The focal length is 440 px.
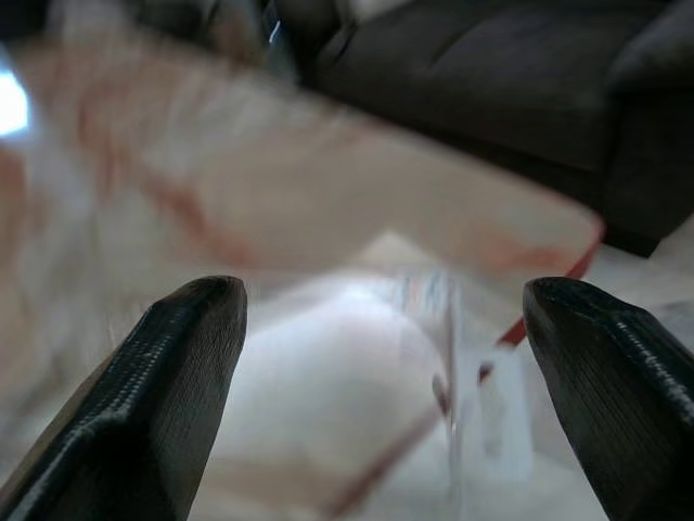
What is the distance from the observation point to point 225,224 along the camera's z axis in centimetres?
24.9

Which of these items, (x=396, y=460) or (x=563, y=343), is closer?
(x=563, y=343)

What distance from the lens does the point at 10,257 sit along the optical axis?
0.259 meters

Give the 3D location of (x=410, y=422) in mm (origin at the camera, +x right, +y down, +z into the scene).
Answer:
(20, 55, 147)

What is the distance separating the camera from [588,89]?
901 mm

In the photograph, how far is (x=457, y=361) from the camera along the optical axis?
16.1 cm

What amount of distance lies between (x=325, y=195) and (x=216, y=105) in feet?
0.642

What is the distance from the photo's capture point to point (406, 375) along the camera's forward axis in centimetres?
15.9

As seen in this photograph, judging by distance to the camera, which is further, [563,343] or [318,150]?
[318,150]

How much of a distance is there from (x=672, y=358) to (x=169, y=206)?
0.878ft

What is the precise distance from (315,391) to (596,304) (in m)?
0.107

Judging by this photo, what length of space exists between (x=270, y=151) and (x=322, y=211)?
89 millimetres

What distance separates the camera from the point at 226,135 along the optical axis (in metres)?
0.337

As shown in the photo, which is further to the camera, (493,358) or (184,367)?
(493,358)

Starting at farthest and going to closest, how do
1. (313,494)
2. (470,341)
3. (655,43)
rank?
(655,43), (470,341), (313,494)

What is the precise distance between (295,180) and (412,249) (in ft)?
0.328

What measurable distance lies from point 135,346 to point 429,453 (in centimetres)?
10.6

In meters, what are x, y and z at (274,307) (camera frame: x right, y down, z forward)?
(-0.033, 0.021, 0.193)

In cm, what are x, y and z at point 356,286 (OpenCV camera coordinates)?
(0.3, 1.2, 19.5)

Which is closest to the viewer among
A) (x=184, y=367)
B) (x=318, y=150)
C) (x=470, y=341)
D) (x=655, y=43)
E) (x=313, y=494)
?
(x=184, y=367)

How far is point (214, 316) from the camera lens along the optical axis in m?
0.080

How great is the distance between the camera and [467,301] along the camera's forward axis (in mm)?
180

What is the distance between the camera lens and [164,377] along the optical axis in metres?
0.061
